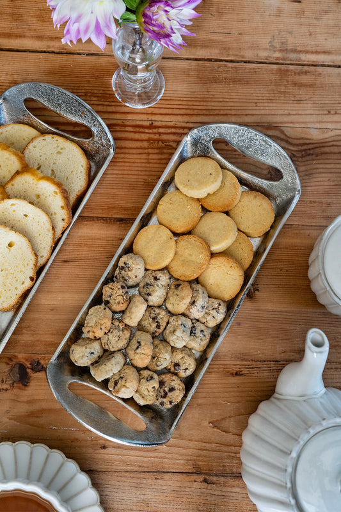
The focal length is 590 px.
Give the depth of the glass vase foot at column 137, row 91 relative to the camera.
=> 73.8 centimeters
What distance is the silver rectangular tray at column 146, row 216 from the camera at?
=> 69.1 centimeters
What is the distance between the camera and point column 16, row 415?
=> 70.6 centimeters
How far is the round shortbread cookie at column 198, row 176 from me, looking through this camera?
=> 67.4 centimeters
Is the round bread slice at column 42, row 196 less than 35 centimeters away from where the picture was taken?
=> no
Along the viewing direction, how far away is point column 29, row 164?
=> 70.4 centimeters
How much distance separates the camera from the clear glass vase at column 137, row 68?
=> 69.6 centimeters
How far apart are the round bread slice at column 42, row 196 and the clear glass vase at column 137, row 68 in real space, point to point?
=> 18.7 centimeters
